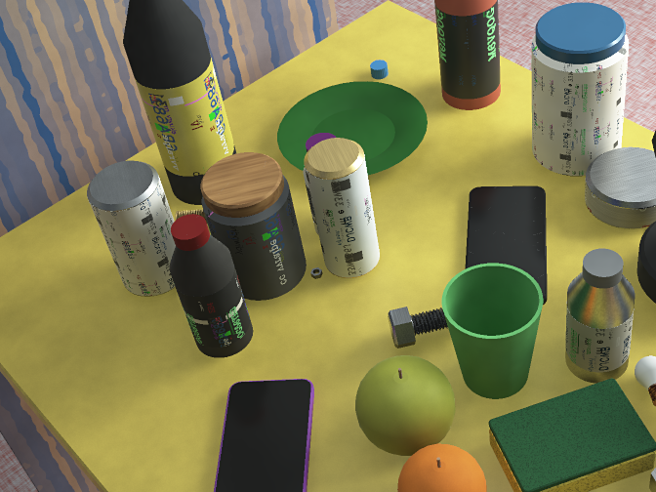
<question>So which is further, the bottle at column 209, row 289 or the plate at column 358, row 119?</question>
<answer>The plate</answer>
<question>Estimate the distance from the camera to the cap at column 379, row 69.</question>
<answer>About 1185 millimetres</answer>
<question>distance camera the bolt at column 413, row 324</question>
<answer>About 903 millimetres</answer>
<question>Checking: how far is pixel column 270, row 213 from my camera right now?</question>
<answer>About 907 millimetres</answer>
